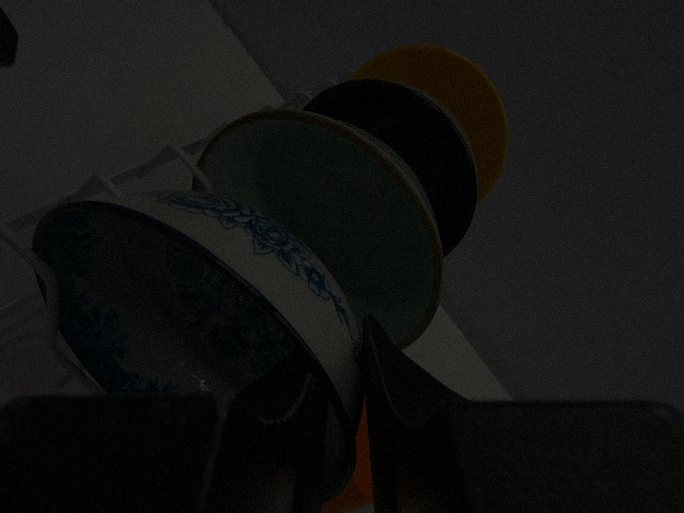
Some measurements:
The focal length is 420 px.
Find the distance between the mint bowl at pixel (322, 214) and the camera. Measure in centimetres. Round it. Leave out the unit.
20

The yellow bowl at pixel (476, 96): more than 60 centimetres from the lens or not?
Nope

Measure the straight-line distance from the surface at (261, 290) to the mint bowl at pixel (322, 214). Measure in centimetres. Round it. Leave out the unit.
10

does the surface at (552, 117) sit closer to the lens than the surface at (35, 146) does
Nope

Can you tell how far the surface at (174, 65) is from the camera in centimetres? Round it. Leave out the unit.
55

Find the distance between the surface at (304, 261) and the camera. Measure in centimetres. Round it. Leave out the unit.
12

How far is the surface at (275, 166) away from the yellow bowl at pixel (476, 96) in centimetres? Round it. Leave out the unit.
17

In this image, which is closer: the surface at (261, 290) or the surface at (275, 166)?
surface at (261, 290)

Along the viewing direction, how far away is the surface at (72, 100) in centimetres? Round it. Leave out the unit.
44

